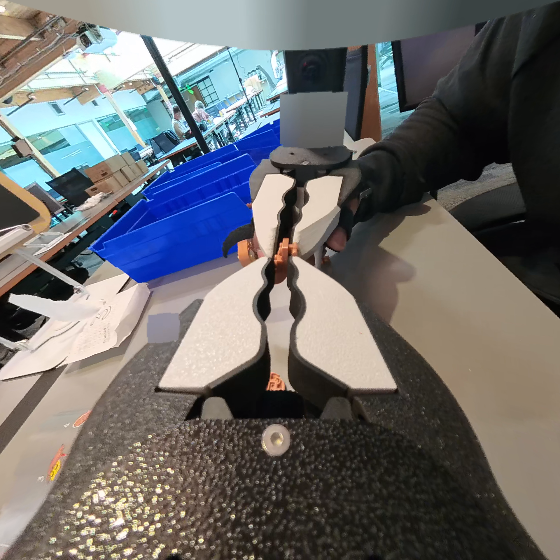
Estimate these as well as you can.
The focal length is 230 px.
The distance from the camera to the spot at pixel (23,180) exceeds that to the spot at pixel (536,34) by four hundred eighty centimetres.
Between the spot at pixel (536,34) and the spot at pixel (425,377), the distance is thirty-one centimetres.
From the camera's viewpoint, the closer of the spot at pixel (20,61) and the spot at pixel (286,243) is the spot at pixel (286,243).
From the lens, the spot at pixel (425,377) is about seven centimetres away.
